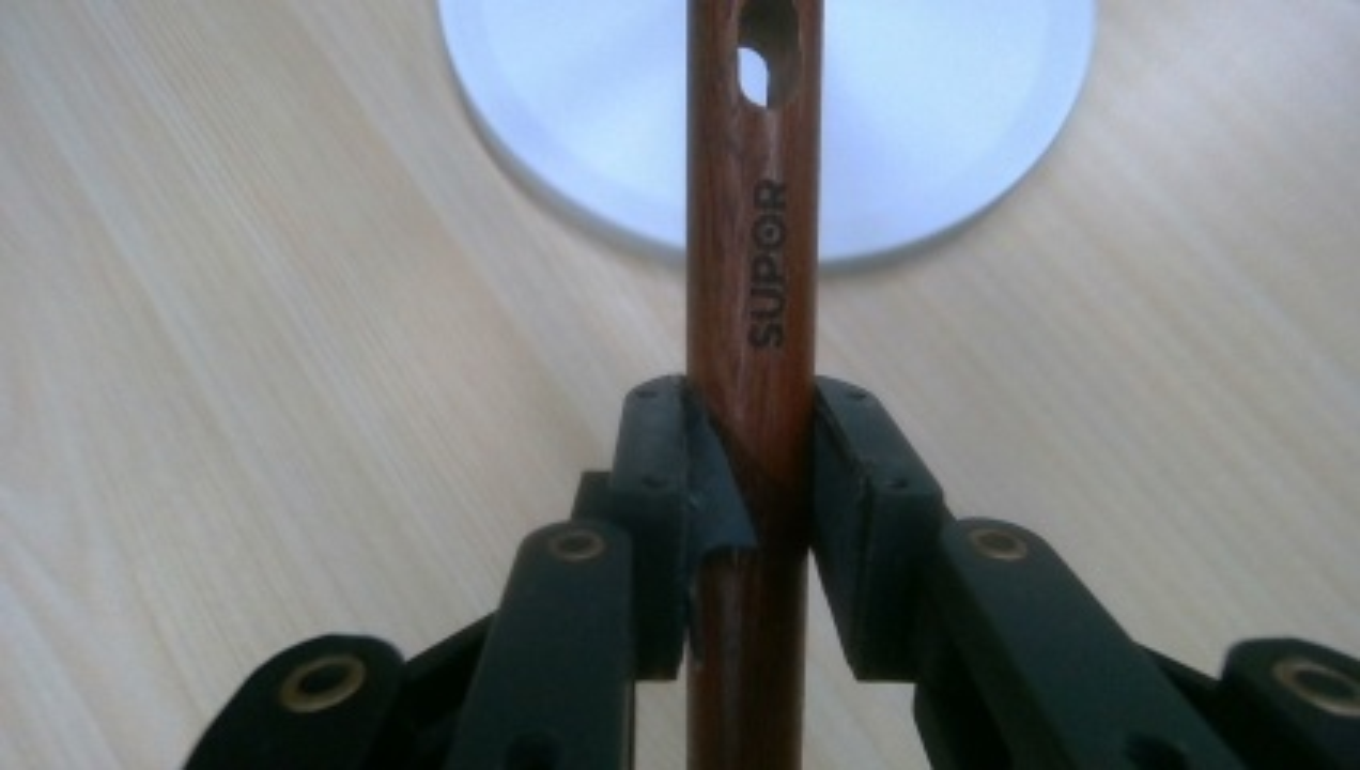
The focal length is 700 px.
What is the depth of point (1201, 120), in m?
0.226
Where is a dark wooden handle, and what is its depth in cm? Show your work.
Position in the image: (752, 136)
Edges: (692, 384), (813, 385)
Span in the image = √((813 − 692)² + (385 − 384)²) = 121 px
Physical span ≈ 1.6 cm
Distance from the camera = focal length × physical span ÷ span in the image = 700 × 1.6 ÷ 121 = 9.3 cm
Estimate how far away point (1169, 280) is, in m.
0.210
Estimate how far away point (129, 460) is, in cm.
18.5
